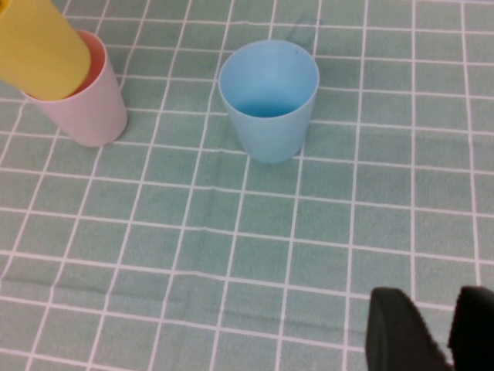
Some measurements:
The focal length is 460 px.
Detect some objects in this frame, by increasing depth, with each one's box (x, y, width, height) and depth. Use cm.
yellow cup: [0, 0, 90, 100], 33.0 cm
pink cup: [28, 30, 99, 117], 40.5 cm
light blue cup: [218, 40, 102, 123], 41.4 cm

